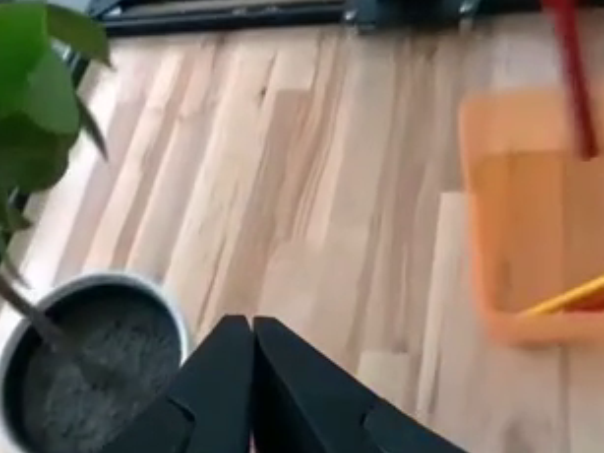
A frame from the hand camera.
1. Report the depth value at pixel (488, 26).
633 mm.
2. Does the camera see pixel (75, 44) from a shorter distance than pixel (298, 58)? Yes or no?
Yes.
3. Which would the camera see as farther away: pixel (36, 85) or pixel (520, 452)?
Pixel (520, 452).
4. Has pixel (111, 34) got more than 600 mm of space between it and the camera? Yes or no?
Yes.
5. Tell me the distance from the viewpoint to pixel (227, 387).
76 mm.
